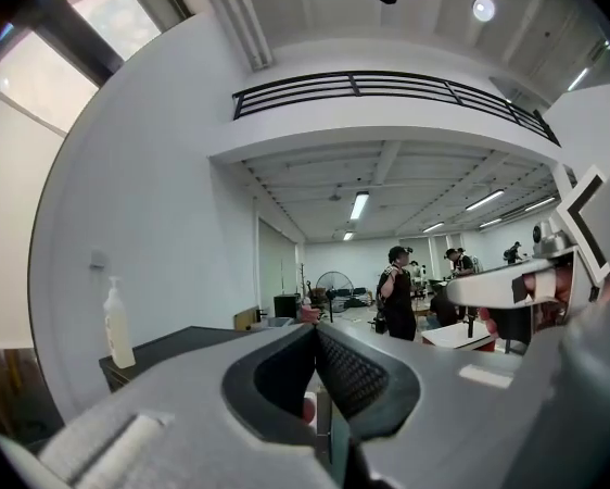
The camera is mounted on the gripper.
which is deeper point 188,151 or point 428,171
Between point 188,151 and point 428,171, the greater distance from the camera belongs to point 428,171.
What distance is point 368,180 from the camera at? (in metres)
In camera coordinates, point 368,180 has a depth of 2.56 metres.
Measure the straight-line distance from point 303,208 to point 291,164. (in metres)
Going straight from point 303,208 to point 291,164 covers 1.59 metres.
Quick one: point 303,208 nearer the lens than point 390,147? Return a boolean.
False
